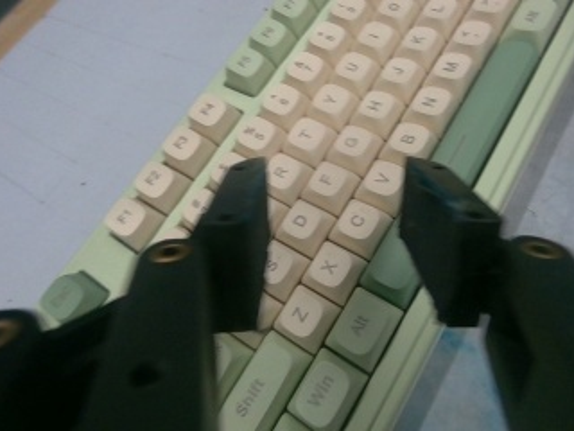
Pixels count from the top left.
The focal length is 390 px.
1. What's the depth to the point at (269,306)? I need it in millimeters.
That's 137 mm.
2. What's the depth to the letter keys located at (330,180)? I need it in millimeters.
That's 147 mm.
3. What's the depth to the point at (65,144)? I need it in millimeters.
That's 256 mm.
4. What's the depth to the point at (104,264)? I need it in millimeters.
That's 167 mm.
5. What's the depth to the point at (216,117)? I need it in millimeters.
That's 171 mm.
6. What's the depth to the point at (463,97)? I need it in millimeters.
That's 152 mm.
